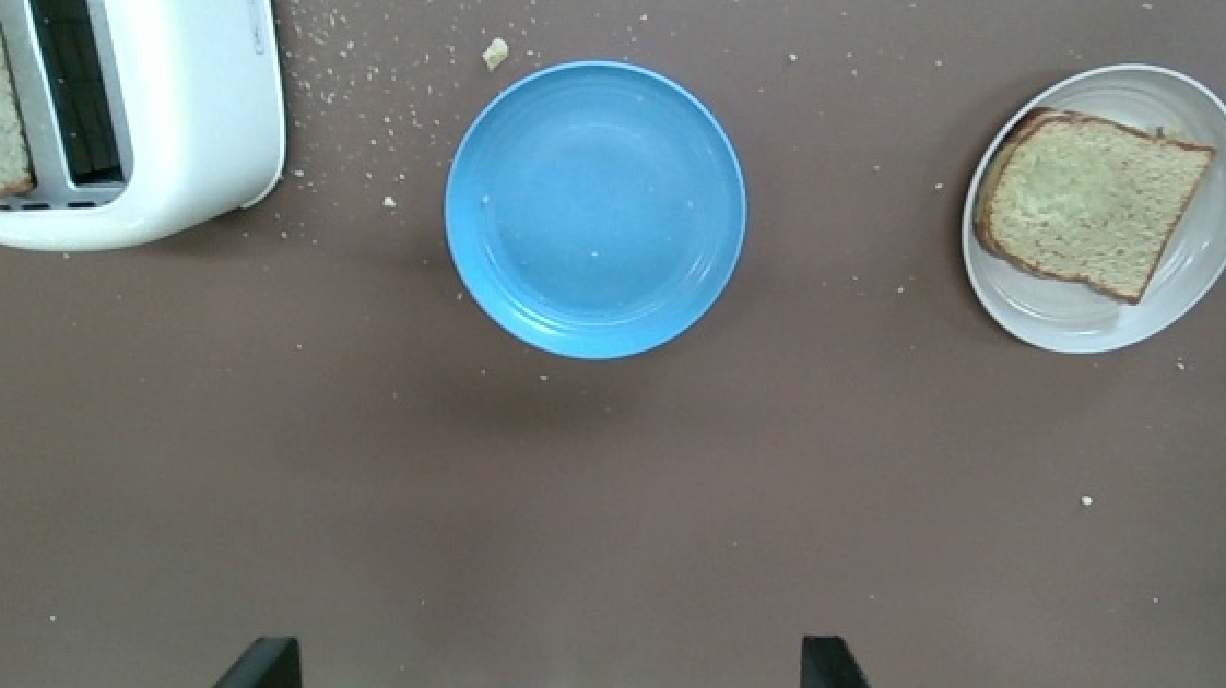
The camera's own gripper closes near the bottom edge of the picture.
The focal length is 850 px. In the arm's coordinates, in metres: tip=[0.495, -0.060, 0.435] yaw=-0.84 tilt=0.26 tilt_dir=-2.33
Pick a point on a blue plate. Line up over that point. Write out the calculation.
Blue plate: at (593, 188)
Going straight down, the gripper lands at: (577, 208)
Gap right in the image ~ 0.011 m
Gap up in the image ~ 0.013 m
Image right, in the arm's axes = (cos(yaw), sin(yaw)) = (cos(-0.84), sin(-0.84)) = (0.667, -0.745)
Image up, in the arm's axes = (-sin(yaw), cos(yaw)) = (0.745, 0.667)
Move = gap right * image right + gap up * image up = 0.011 * (0.667, -0.745) + 0.013 * (0.745, 0.667) = (0.017, 0.000) m
New position = tip + move = (0.495, -0.060) + (0.017, 0.000) = (0.512, -0.060) m
Length of the move = sqrt(0.017**2 + 0.000**2) = 0.017 m
Lined up before the move (within 0.02 m)? 0.017 < 0.02, so yes
